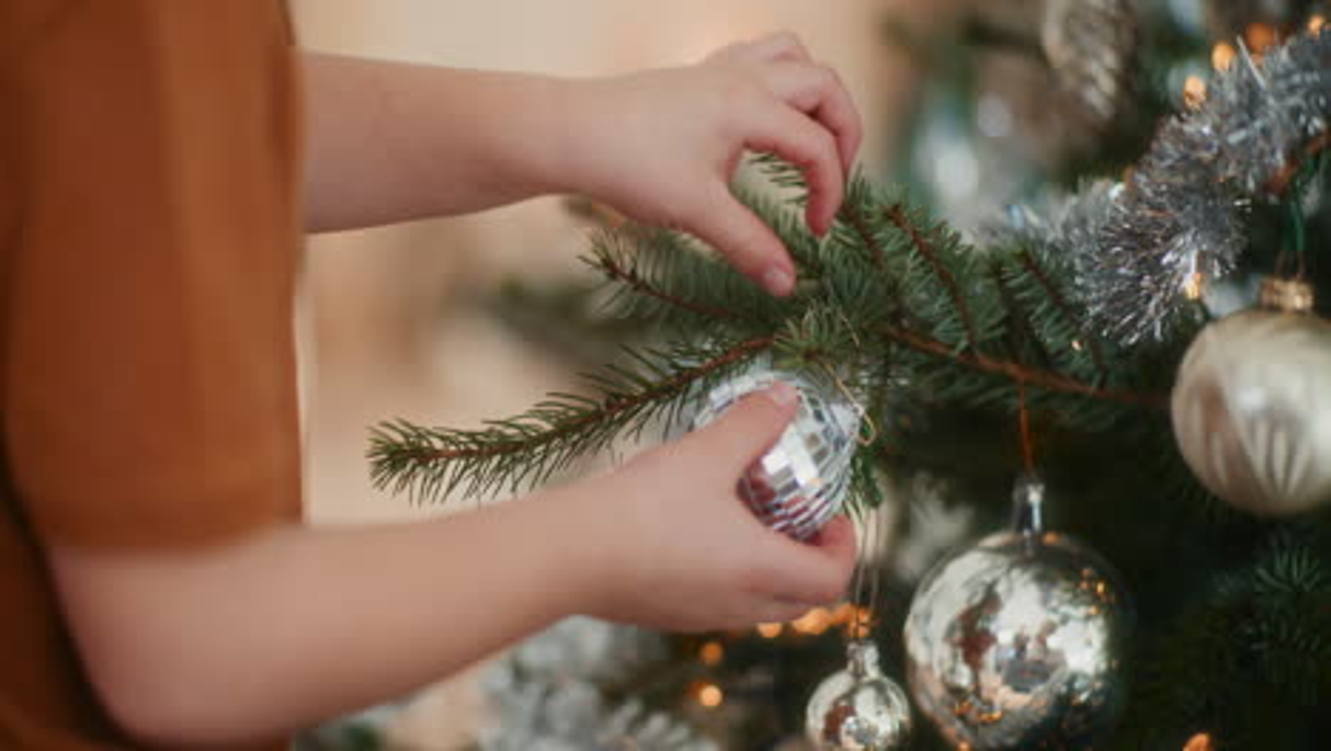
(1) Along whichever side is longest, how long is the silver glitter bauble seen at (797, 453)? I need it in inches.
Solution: 2.1
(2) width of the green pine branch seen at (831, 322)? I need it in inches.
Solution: 4.9
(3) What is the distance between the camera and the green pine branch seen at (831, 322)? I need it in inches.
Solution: 25.4
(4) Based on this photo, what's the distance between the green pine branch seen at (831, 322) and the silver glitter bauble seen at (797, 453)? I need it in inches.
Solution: 2.8
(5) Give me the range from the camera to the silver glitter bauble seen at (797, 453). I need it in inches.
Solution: 23.2
